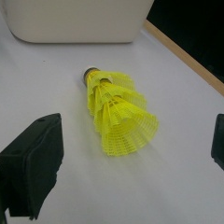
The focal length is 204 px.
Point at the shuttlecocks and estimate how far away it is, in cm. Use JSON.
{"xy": [120, 116], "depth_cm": 20.3}
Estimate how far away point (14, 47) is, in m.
0.295
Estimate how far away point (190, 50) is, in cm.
153.1
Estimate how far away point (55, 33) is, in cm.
31.4
